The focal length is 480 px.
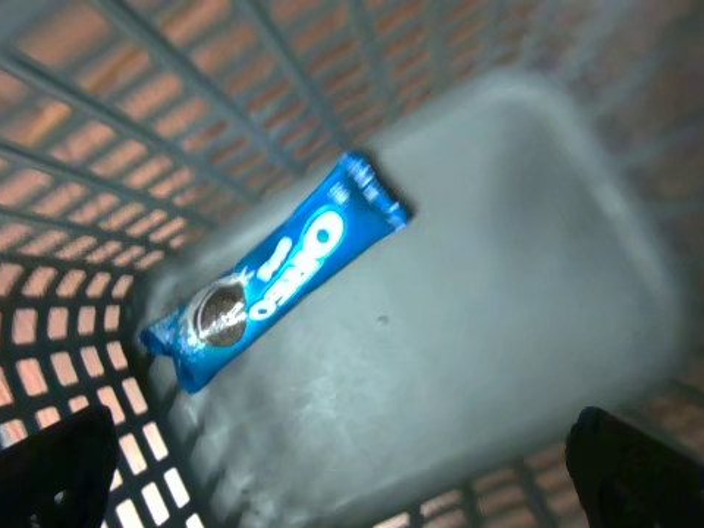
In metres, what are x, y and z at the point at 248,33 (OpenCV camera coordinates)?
(-0.041, -0.092, 0.188)

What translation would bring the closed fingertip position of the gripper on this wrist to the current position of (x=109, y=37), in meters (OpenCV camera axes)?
(-0.079, -0.111, 0.063)

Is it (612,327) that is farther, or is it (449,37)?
(612,327)

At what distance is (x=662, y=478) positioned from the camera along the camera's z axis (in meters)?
0.070

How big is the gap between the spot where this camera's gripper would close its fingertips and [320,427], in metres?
0.254

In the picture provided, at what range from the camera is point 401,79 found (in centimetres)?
27.8

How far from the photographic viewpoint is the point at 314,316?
13.30 inches

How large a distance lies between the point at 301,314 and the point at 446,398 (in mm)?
114

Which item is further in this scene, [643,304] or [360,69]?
[643,304]

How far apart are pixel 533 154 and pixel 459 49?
83 mm

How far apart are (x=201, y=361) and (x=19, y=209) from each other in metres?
0.156

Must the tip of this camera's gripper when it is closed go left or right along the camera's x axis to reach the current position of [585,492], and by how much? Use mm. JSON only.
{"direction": "right", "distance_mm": 48}

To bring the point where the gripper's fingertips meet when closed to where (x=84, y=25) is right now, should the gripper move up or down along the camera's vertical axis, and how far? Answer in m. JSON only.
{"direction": "up", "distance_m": 0.111}

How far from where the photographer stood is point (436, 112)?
31.9 centimetres

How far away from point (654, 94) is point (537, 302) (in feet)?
0.438

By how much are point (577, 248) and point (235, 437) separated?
0.885 ft

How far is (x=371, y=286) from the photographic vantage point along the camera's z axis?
331 millimetres

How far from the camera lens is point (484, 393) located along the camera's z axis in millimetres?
312

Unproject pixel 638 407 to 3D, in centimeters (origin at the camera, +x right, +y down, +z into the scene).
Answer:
(16.5, 8.2, 27.6)

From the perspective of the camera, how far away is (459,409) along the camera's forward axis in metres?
0.315

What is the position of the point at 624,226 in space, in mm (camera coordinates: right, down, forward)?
(169, -23, 299)

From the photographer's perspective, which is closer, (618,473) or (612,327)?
(618,473)

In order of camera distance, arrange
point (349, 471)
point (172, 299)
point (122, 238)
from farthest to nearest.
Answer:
point (172, 299) → point (349, 471) → point (122, 238)

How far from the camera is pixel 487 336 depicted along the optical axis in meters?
0.314

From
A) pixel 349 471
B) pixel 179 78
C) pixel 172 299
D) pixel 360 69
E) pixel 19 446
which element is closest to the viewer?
pixel 19 446

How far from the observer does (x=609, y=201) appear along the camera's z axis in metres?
0.300

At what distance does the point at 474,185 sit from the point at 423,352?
0.383ft
